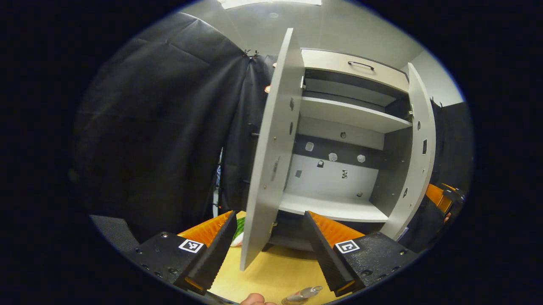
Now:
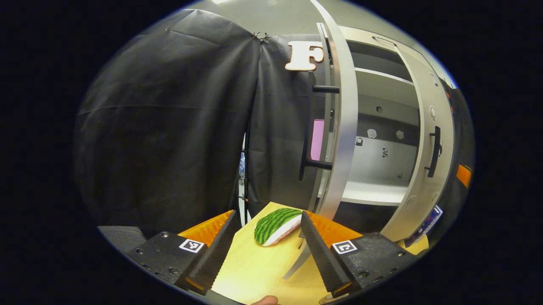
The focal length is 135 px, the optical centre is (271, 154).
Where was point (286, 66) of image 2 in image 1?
[266, 89]
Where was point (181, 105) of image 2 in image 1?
[170, 121]
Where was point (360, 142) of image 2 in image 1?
[321, 164]
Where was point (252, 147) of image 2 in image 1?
[227, 161]
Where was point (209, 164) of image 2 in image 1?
[188, 173]
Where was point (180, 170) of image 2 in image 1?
[164, 176]
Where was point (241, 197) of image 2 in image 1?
[215, 204]
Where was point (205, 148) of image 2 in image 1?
[186, 160]
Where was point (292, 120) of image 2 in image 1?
hidden
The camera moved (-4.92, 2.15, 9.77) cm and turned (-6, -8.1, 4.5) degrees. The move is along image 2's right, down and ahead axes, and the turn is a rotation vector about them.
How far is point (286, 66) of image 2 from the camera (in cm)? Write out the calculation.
In image 1: (266, 89)
Lens distortion: too large to triangulate
Depth by eye ~ 62.2 cm
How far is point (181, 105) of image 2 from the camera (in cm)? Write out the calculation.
In image 1: (170, 121)
Lens distortion: too large to triangulate
Depth by eye ~ 35.9 cm
